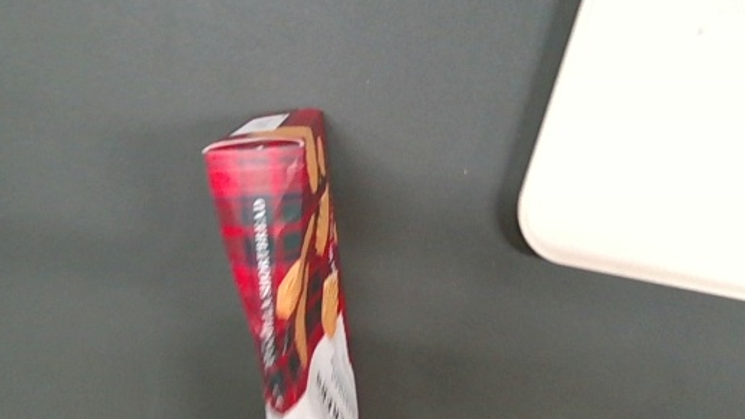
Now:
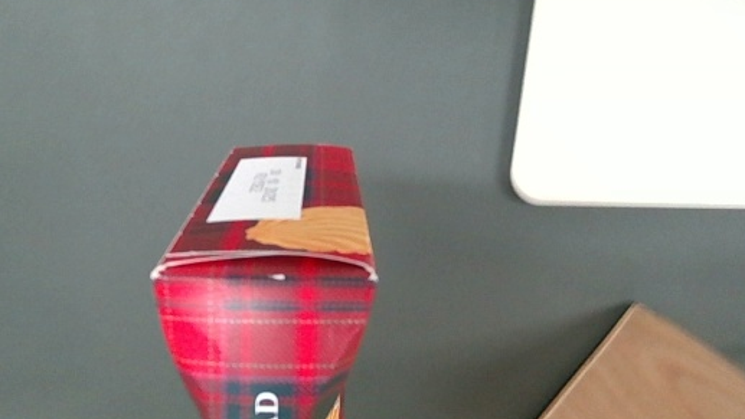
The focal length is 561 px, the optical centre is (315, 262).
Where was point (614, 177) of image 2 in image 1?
[687, 240]
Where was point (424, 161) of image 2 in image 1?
[379, 159]
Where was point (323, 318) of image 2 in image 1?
moved
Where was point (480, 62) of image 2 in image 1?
[499, 3]
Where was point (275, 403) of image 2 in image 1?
moved
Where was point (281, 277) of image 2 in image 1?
moved
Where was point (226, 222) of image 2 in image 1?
moved
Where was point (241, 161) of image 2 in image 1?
moved
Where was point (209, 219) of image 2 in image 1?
moved
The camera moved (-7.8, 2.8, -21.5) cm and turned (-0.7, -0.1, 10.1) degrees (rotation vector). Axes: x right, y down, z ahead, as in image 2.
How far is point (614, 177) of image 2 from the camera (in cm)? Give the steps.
In image 1: (687, 240)
Lens distortion: small
Without the rotation = (687, 240) rotated by (0.7, 0.1, -10.1) degrees = (679, 168)
Shift in x = 679 - 614 = 65 px
Pixels from centre = 679 - 315 = 364 px
Depth = (focal length * move right - pixels from centre * move ahead) / shift = (561 * (-7.8) - 364 * (-21.5)) / 65 = (-4375.8 - (-7826)) / 65 = 3450.2 / 65 = 53.1 cm
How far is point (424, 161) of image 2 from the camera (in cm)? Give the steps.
In image 1: (379, 159)
Lens distortion: small
Without the rotation = (379, 159) rotated by (0.7, 0.1, -10.1) degrees = (360, 142)
Shift in x = 360 - 424 = -64 px
Pixels from centre = 360 - 315 = 45 px
Depth = (focal length * move right - pixels from centre * move ahead) / shift = (561 * (-7.8) - 45 * (-21.5)) / (-64) = (-4375.8 - (-967.5)) / (-64) = -3408.3 / (-64) = 53.3 cm
